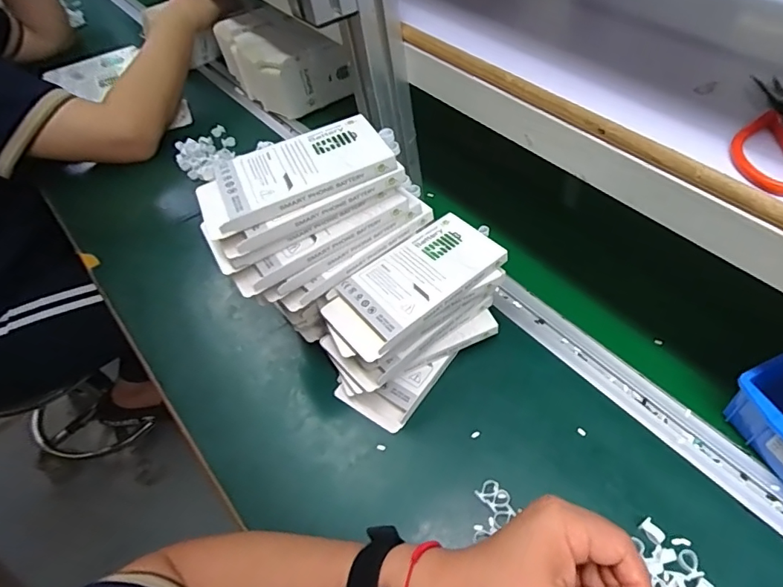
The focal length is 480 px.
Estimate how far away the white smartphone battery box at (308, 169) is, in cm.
39.3
